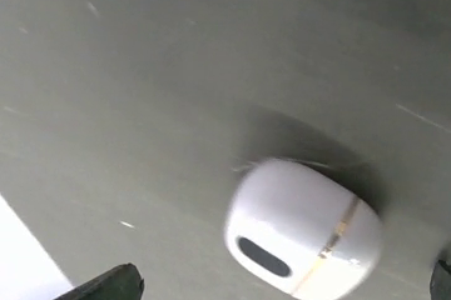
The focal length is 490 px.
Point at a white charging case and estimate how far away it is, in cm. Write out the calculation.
Position in the image: (302, 233)
Edges: (235, 193), (369, 273)
Size in pixels = sqrt((369 - 235)^2 + (273 - 193)^2) = 156 px
True size ≈ 4.3 cm
Depth = focal length * true size / size in pixels = 490 * 4.3 / 156 = 13.5 cm
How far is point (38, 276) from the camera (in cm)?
45.7
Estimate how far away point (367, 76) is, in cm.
10.5
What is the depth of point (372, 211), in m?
0.135
